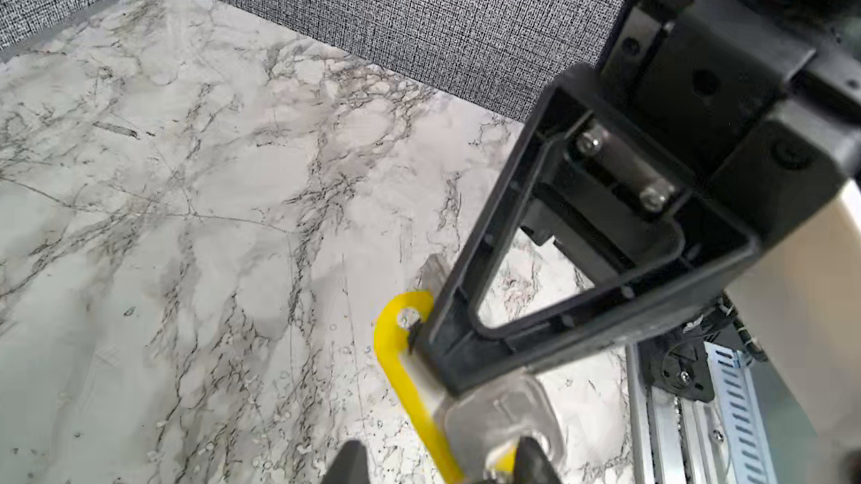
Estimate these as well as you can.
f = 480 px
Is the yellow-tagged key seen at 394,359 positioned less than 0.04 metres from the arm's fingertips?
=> Yes
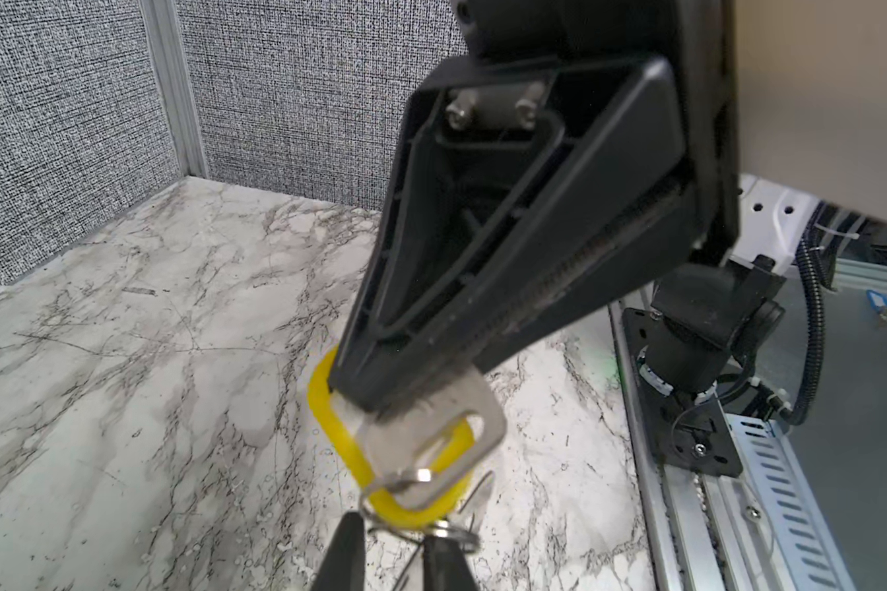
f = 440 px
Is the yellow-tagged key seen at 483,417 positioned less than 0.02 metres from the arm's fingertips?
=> No
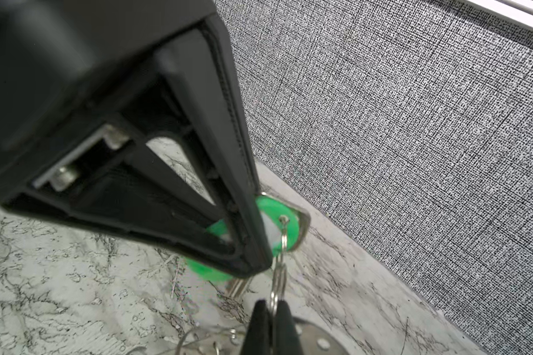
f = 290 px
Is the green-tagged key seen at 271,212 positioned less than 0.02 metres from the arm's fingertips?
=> No
